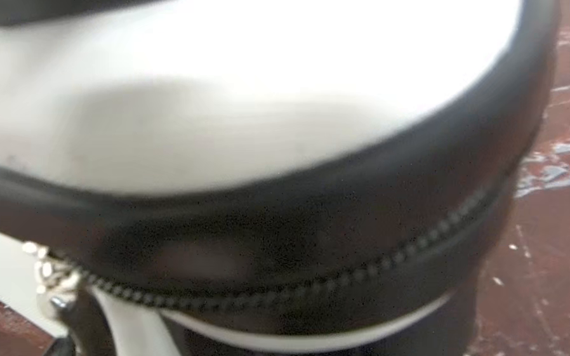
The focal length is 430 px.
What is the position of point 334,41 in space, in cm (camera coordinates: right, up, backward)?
(0.6, 1.6, -5.8)

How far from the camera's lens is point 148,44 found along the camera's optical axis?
0.173ft

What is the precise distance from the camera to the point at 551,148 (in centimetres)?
26.1

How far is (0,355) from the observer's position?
7.71 inches

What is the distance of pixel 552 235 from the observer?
0.747ft

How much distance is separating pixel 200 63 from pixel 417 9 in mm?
29

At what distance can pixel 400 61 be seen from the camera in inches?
2.43

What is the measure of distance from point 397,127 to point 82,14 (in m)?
0.045

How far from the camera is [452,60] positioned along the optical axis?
0.066 m

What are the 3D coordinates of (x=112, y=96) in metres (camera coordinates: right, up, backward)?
(-0.024, 0.010, -0.055)

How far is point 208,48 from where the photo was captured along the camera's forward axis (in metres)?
0.054

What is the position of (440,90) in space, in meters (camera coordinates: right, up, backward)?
(0.020, 0.011, -0.065)

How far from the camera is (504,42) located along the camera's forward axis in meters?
0.071

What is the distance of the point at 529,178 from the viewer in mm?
248
